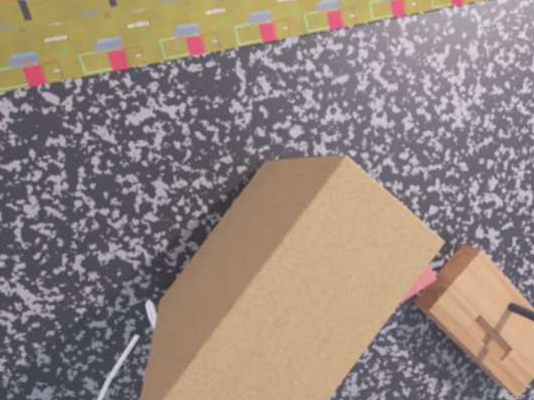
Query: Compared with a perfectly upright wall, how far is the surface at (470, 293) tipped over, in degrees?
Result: 90
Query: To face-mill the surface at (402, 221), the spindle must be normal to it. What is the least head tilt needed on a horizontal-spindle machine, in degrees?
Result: 90
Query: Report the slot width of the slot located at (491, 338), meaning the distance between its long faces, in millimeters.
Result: 18
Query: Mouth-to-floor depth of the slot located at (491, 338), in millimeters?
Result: 5
